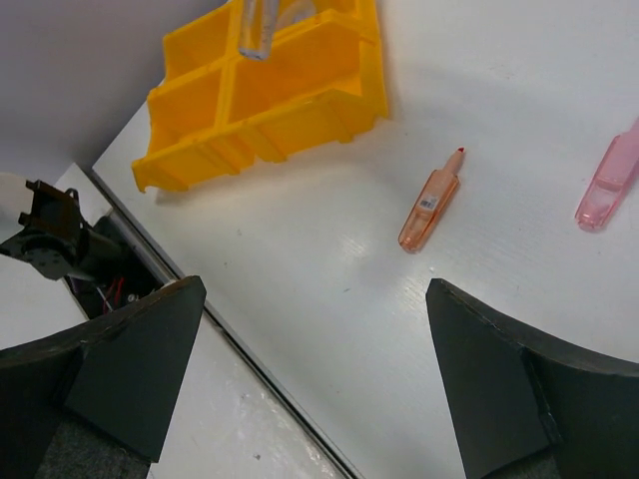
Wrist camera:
Give the lateral move that would center the gripper on the orange pen at <429, 209>. [cm] Write numbers in words. Answer: right: ten centimetres
Along the gripper's forward direction, how far do the fingertips have left to the orange pen at <429, 209> (cm)? Write numbers in words. Answer: seventeen centimetres
